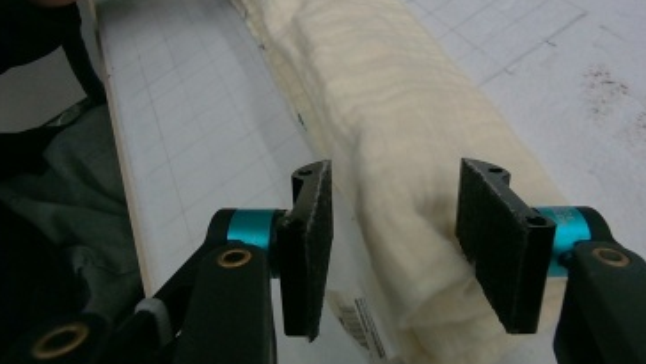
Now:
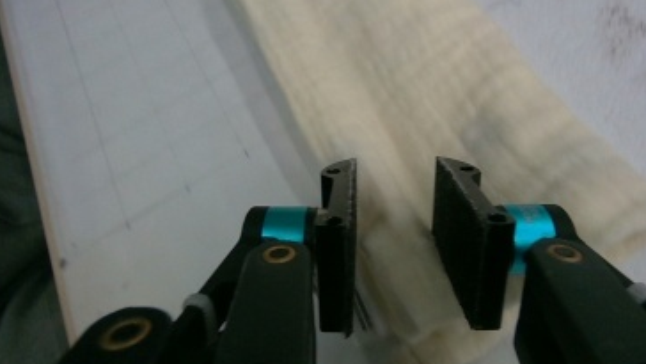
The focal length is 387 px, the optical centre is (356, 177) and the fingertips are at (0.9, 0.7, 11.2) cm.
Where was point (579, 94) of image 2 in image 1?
[566, 152]
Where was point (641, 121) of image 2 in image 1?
[622, 173]
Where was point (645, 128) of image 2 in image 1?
[626, 180]
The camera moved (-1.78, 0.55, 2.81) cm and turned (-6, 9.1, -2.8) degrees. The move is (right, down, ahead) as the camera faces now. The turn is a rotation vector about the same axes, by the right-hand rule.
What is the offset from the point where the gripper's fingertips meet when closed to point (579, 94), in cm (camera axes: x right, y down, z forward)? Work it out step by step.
Match in image 1: (566, 152)
Lens distortion: small
With the camera's turn undone = (566, 152) rotated by (6, -9.1, 2.8) degrees = (496, 122)
Disparity in x = 496 - 579 = -83 px
Pixels from centre = 496 - 356 = 140 px
Depth = (focal length * move right - pixels from centre * move ahead) / disparity = (387 * (-1.78) - 140 * 2.81) / (-83) = (-688.86 - 393.4) / (-83) = -1082.26 / (-83) = 13.0 cm
Right of the camera = (x - centre x) * depth / focal length = (579 - 356) * 13.0 / 387 = 7.5 cm
Down from the camera = (y - centre y) * depth / focal length = (94 - 177) * 13.0 / 387 = -2.8 cm
Offset = (right, down, depth) - fingertips = (7.5, -2.8, 13.0) - (0.9, 0.7, 11.2) = (6.6, -3.5, 1.8) cm
Would the fingertips close on that exact spot? no
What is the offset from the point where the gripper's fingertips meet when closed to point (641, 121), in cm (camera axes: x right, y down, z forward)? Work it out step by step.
Match in image 1: (622, 173)
Lens distortion: small
With the camera's turn undone = (622, 173) rotated by (6, -9.1, 2.8) degrees = (542, 145)
Disparity in x = 542 - 641 = -99 px
Pixels from centre = 542 - 356 = 186 px
Depth = (focal length * move right - pixels from centre * move ahead) / disparity = (387 * (-1.78) - 186 * 2.81) / (-99) = (-688.86 - 522.66) / (-99) = -1211.52 / (-99) = 12.2 cm
Right of the camera = (x - centre x) * depth / focal length = (641 - 356) * 12.2 / 387 = 9.0 cm
Down from the camera = (y - centre y) * depth / focal length = (121 - 177) * 12.2 / 387 = -1.8 cm
Offset = (right, down, depth) - fingertips = (9.0, -1.8, 12.2) - (0.9, 0.7, 11.2) = (8.1, -2.5, 1.0) cm
Would the fingertips close on that exact spot? no
